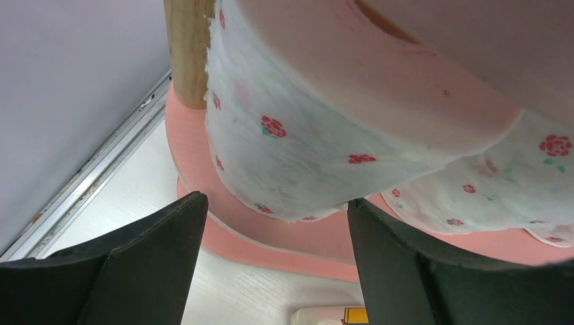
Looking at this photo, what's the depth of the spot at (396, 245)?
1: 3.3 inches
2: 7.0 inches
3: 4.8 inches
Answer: 1
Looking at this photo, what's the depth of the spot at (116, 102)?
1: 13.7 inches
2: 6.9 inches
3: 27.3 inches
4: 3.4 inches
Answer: 1
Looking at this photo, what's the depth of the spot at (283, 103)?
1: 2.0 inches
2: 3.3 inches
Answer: 2
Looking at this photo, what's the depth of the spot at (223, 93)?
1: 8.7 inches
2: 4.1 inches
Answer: 2
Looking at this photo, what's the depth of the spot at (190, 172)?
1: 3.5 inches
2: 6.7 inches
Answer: 2
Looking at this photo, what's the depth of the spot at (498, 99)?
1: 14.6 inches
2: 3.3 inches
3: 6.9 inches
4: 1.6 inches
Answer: 2
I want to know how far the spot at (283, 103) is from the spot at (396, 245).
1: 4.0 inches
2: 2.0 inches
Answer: 2
